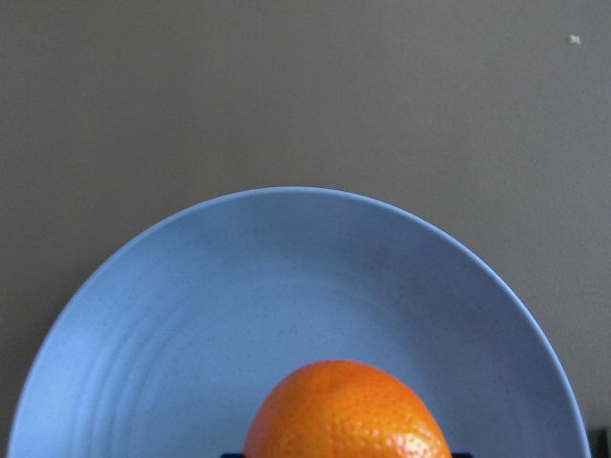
[request] Can you tell me which is farther away, the spot at column 20, row 38 or the spot at column 53, row 320?
[reply] the spot at column 20, row 38
[request] Estimate the camera's range to the spot at column 489, row 162. A rough figure will do.
[reply] around 22 centimetres
[request] I need to know which of the spot at column 416, row 406 and the spot at column 332, row 138 is farther from the camera.
[reply] the spot at column 332, row 138
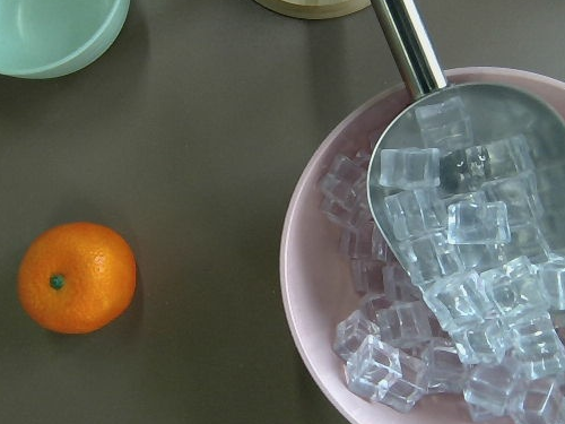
[request] Can you tell me which is farther away, the spot at column 477, row 46 or the spot at column 478, row 266?
[reply] the spot at column 477, row 46
[request] Estimate the camera's range to the spot at column 488, row 360. A rough figure will do.
[reply] around 27 centimetres
[request] I need to know which of the spot at column 355, row 26 and the spot at column 513, row 347 is farther from the camera.
[reply] the spot at column 355, row 26
